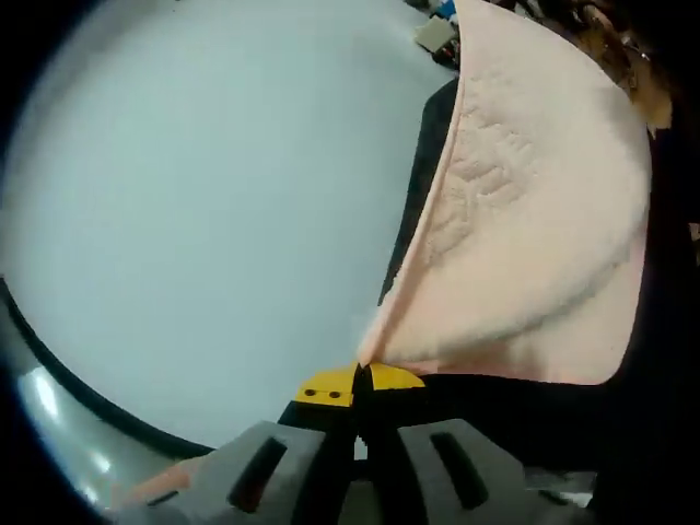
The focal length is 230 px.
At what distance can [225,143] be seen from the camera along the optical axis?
45.1 centimetres

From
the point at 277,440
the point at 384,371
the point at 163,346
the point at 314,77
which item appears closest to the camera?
the point at 277,440

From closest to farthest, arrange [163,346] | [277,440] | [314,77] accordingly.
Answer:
[277,440] < [163,346] < [314,77]

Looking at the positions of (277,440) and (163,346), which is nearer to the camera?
(277,440)

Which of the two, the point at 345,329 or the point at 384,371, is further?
the point at 345,329

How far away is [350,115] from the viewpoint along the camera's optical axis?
1.982 ft

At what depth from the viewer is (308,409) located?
0.07 metres

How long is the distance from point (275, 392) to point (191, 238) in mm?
403

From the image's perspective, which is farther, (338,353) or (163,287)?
(338,353)

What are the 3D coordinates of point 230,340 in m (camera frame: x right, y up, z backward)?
(-0.277, -0.170, -0.443)

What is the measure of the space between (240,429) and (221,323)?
0.948ft

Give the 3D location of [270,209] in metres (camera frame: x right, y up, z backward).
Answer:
(-0.194, 0.125, -0.499)

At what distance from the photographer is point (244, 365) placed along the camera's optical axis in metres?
0.45

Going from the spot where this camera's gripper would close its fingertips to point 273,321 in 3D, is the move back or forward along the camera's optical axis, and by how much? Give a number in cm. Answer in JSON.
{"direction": "forward", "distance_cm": 36.7}

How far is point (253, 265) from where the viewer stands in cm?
47.8

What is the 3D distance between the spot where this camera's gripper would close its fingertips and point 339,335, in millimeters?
454

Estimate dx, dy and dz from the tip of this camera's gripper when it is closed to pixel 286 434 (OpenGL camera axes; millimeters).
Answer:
(-18, -1, 71)

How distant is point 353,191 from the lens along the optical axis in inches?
23.42

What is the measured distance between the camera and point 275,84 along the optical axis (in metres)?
0.50

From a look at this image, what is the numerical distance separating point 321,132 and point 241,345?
573mm

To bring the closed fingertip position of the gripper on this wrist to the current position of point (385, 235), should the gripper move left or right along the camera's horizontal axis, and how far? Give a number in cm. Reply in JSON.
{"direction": "right", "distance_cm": 8.5}

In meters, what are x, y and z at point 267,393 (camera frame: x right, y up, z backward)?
(-0.211, -0.310, -0.468)

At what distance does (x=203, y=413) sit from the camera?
0.39 metres

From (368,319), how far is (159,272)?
53.0cm

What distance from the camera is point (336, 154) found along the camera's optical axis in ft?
1.90

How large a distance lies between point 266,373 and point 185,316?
227mm

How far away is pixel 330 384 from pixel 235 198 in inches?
19.62
